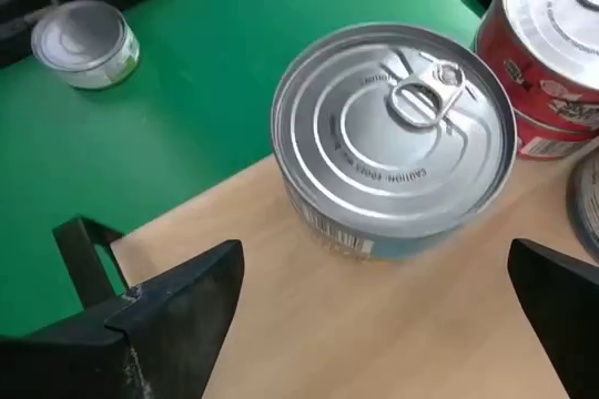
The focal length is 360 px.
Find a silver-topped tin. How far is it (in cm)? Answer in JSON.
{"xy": [394, 144], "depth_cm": 12.5}
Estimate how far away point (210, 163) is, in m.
0.344
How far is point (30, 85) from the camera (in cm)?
36.2
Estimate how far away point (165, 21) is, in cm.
39.5
